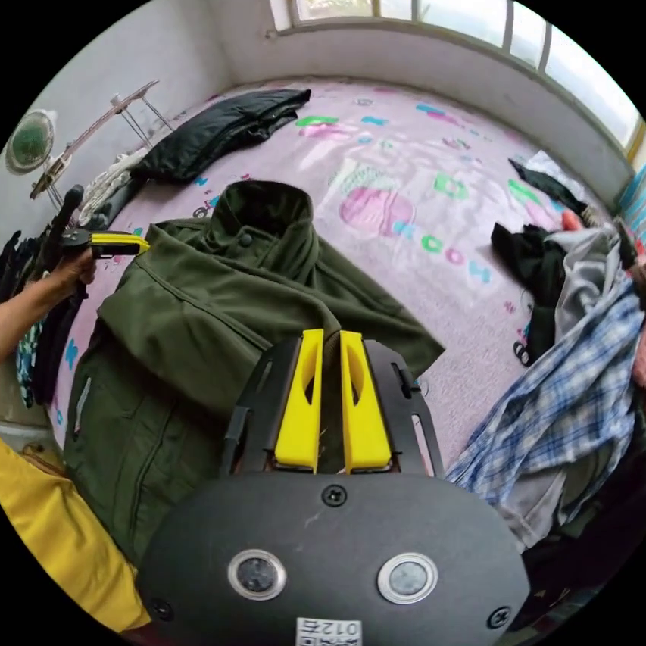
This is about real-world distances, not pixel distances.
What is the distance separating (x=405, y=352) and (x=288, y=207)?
0.25 metres

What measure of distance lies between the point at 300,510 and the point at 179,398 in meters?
0.25

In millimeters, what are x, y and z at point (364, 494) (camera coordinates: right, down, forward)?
(10, 43, 42)

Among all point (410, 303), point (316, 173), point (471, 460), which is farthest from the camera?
point (316, 173)

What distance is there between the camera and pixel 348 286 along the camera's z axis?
256 mm

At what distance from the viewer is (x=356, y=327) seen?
0.22m

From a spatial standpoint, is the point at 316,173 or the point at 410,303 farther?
the point at 316,173

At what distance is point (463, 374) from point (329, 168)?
43.7cm

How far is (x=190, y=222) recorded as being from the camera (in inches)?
13.18

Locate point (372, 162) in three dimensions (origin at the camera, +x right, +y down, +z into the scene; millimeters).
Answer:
(101, -342, 370)

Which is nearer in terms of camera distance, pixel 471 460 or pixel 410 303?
pixel 471 460

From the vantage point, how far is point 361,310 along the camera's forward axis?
0.22 meters

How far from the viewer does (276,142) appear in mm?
430

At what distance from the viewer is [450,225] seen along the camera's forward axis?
0.30m

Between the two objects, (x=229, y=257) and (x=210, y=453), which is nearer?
(x=210, y=453)

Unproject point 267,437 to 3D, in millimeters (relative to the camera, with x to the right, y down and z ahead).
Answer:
(-19, 37, 62)

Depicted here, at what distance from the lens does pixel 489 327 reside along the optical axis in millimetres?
246

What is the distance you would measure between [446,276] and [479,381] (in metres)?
0.15

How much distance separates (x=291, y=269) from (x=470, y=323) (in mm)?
249

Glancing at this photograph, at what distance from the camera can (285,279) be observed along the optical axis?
0.758 feet

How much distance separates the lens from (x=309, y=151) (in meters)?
0.40

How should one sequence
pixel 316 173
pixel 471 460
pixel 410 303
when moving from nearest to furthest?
1. pixel 471 460
2. pixel 410 303
3. pixel 316 173

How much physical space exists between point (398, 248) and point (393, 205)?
97mm
